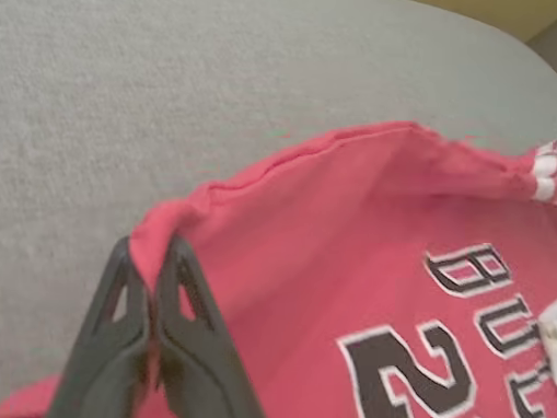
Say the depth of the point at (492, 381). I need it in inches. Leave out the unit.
11.0
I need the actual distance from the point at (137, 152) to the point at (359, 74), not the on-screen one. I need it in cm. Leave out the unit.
19.3
